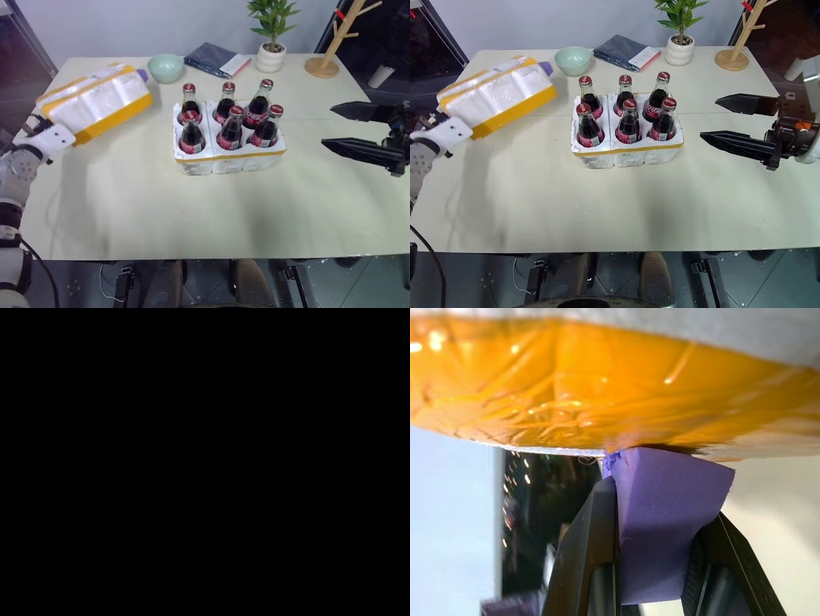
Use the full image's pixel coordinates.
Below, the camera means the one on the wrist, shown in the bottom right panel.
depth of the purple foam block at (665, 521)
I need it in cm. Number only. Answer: 6.4
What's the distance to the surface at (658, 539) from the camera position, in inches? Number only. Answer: 2.6
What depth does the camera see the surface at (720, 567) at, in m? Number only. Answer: 0.060
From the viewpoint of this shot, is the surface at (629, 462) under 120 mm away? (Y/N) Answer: Y
